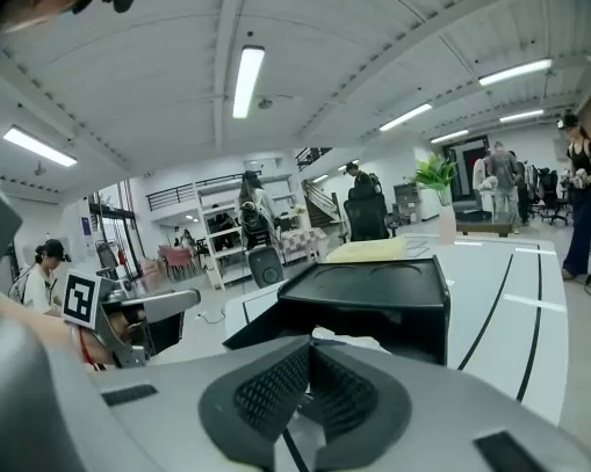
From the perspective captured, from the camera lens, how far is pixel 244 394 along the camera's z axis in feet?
0.21

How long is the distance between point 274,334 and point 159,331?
18.5cm

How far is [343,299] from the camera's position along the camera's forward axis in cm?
22.3

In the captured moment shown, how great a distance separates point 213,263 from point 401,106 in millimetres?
5207

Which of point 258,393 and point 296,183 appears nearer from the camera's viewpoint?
point 258,393

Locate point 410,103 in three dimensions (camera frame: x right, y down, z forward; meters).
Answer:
(2.458, -2.981, 2.915)

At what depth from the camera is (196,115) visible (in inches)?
94.10

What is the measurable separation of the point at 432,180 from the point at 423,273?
1.411 feet

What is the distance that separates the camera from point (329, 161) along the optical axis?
5205 mm

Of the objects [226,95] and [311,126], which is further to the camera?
[311,126]

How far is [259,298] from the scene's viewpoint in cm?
46.2

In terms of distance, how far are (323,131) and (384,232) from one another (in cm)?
339.6

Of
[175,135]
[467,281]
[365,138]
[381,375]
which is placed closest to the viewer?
[381,375]

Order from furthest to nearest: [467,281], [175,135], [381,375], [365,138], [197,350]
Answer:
[365,138]
[175,135]
[197,350]
[467,281]
[381,375]

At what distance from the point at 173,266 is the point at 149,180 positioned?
469.0cm

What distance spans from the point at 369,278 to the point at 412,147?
217.99 inches

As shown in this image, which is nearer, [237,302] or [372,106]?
[237,302]

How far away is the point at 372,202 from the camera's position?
79.98 inches

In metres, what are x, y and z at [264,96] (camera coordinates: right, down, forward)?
(-0.525, -2.233, 2.416)

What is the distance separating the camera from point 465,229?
112.3cm

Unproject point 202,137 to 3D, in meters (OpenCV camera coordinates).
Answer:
(-1.893, -2.015, 3.139)

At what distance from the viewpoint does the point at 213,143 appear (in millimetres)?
3493

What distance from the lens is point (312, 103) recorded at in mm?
2883
